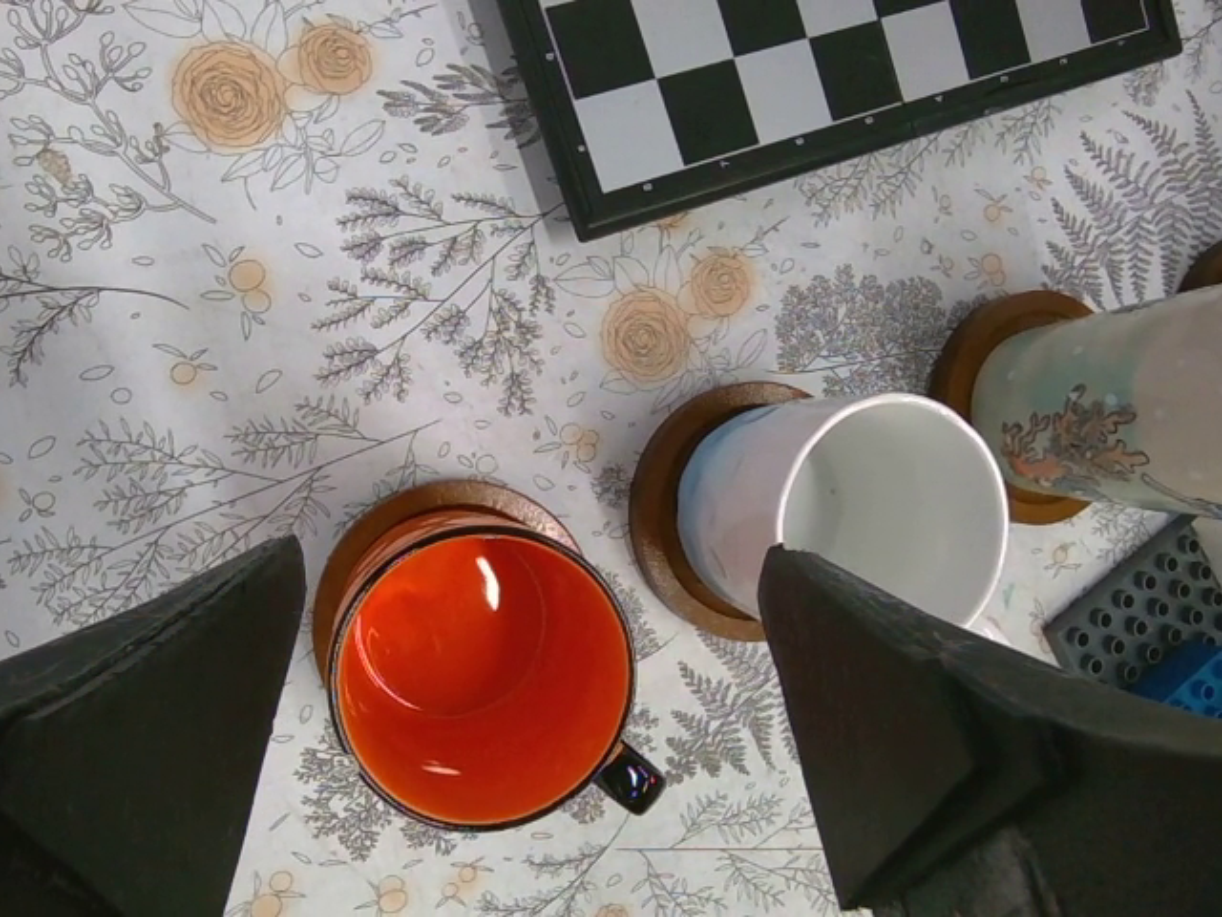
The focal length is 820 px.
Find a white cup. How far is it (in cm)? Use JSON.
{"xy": [848, 478], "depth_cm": 34.0}
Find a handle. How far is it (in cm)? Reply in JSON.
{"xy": [629, 778], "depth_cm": 25.8}
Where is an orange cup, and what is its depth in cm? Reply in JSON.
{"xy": [484, 640], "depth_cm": 31.3}
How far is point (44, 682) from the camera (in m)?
0.081
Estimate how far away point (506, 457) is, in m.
0.327
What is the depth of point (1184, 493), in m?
0.286
